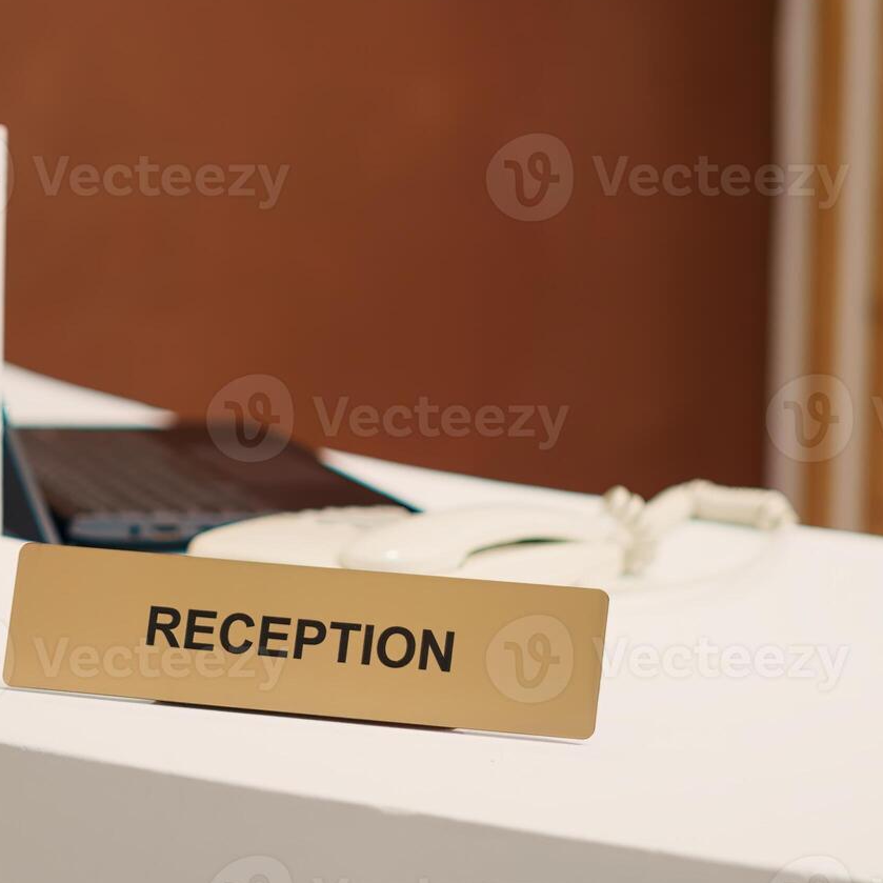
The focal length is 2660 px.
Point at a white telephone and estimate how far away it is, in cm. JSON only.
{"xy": [495, 536], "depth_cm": 128.0}
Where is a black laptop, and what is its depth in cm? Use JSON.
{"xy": [154, 486], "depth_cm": 154.7}
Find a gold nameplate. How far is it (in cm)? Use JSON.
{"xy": [306, 638], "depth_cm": 111.2}
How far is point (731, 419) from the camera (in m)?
2.974
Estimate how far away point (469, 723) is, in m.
1.094
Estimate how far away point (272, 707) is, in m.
1.116
